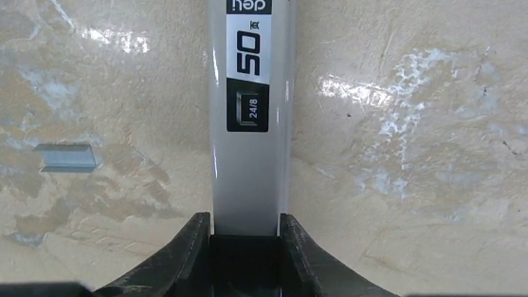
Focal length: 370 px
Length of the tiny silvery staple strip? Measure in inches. 1
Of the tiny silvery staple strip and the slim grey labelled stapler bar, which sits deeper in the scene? tiny silvery staple strip
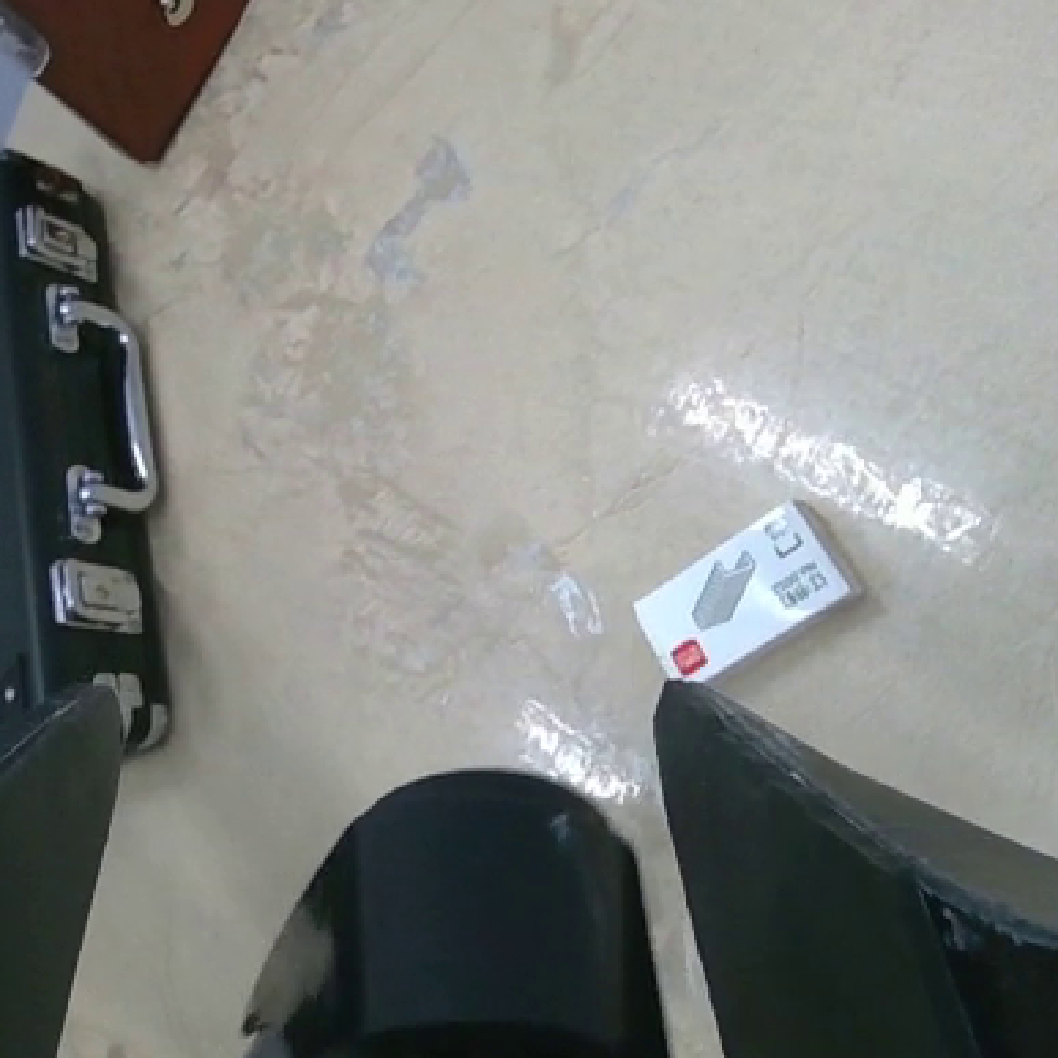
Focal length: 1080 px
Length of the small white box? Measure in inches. 2
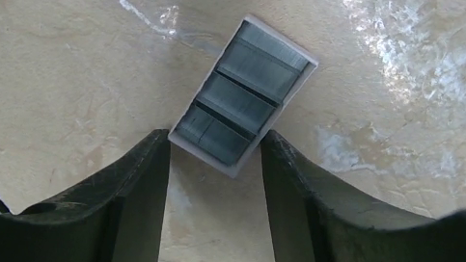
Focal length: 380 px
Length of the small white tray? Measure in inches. 2
